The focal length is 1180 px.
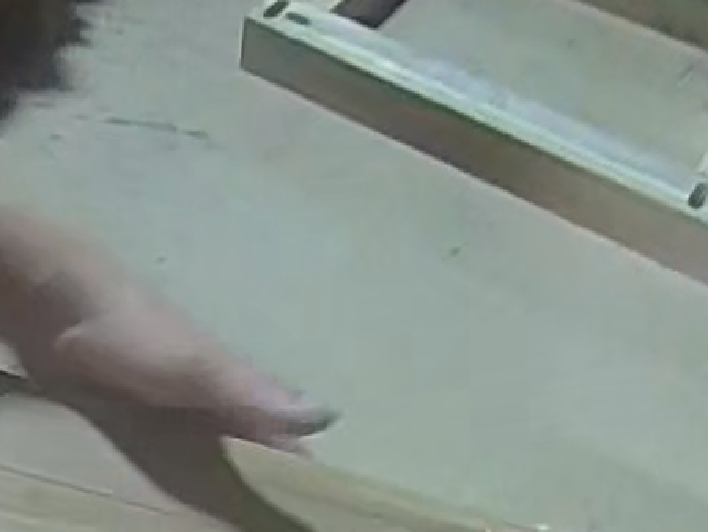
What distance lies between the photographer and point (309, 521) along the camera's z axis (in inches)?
19.49

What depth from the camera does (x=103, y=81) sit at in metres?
0.867

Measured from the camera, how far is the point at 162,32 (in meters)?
0.919

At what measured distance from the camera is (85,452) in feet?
1.556

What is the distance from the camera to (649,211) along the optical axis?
0.773 m

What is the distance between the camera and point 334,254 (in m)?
0.760

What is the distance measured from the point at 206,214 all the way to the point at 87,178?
0.089 meters

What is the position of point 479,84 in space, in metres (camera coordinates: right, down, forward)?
(0.085, -0.124, 0.838)

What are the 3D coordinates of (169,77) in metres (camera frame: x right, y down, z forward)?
(-0.137, -0.139, 0.878)

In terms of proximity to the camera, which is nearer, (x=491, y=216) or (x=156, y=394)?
(x=156, y=394)

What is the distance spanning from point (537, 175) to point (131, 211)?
0.889ft

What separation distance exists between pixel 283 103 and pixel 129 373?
0.408 meters

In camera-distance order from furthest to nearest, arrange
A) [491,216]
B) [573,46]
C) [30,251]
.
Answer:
[573,46] > [491,216] > [30,251]

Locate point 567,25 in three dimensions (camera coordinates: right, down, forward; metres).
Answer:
(0.159, -0.179, 0.930)

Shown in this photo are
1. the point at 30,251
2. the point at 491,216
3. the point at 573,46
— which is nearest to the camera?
the point at 30,251

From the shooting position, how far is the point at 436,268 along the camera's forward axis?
753 millimetres

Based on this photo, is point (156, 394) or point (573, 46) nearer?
point (156, 394)

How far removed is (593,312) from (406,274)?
0.116 metres

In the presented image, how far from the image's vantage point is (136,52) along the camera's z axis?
901 millimetres

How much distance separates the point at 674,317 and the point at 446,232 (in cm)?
14.8

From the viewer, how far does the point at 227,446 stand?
1.597 ft

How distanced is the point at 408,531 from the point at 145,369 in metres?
0.136

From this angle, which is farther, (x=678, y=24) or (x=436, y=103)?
(x=678, y=24)
